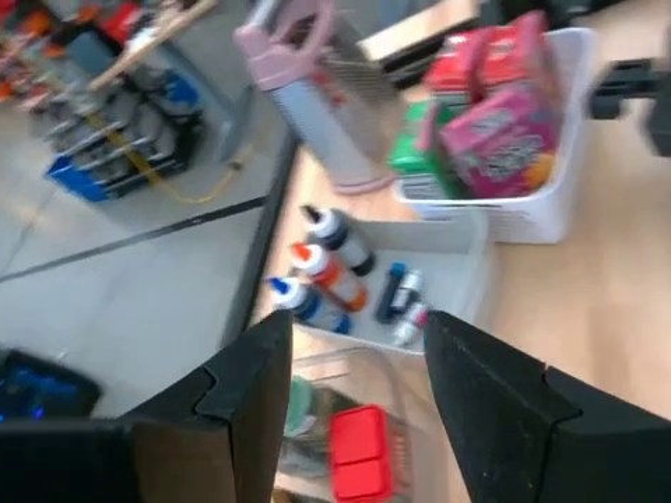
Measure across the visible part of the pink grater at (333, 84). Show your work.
Physical size ≈ 12.8 cm
Opposite edges: (287, 119), (369, 58)
Apparent size = √((369 - 287)² + (119 - 58)²) = 102 px
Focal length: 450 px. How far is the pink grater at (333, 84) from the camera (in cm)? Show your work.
Depth = focal length · physical size / apparent size = 450 · 12.8 / 102 = 56.5 cm
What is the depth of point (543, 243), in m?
0.416
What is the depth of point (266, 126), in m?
2.828
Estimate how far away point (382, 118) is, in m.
0.566
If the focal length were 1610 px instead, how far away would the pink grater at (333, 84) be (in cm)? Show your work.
Depth = focal length · physical size / apparent size = 1610 · 12.8 / 102 = 202.0 cm
